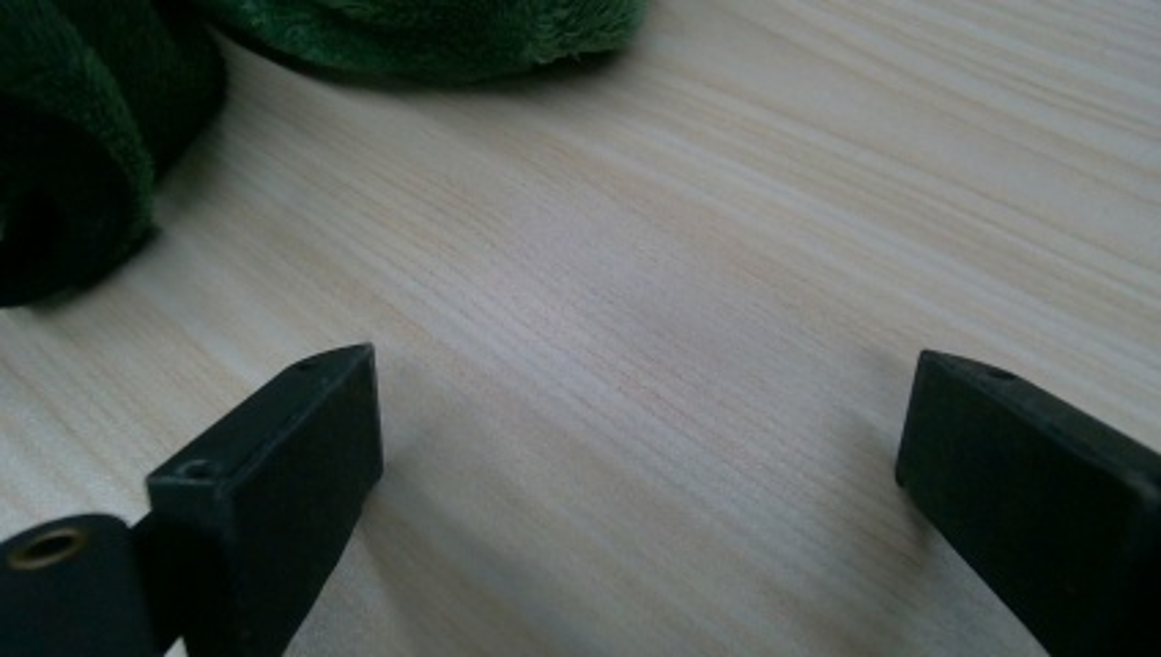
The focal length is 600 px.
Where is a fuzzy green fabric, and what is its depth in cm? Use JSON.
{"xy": [420, 39], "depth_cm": 13.0}
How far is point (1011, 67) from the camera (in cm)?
14.8
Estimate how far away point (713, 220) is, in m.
0.126
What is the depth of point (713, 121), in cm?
13.9
